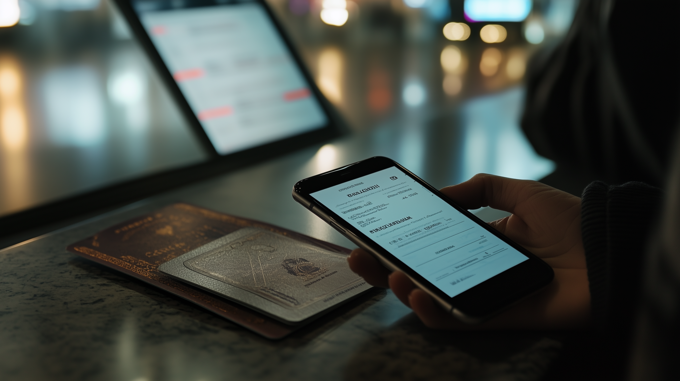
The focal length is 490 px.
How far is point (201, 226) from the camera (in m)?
0.475
